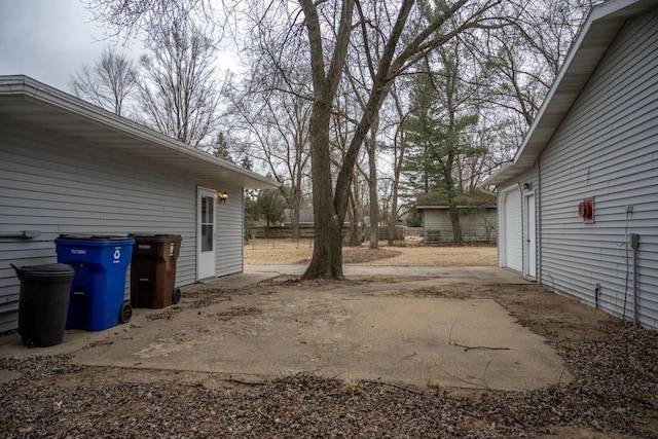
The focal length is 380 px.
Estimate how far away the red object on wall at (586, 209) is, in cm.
601.2
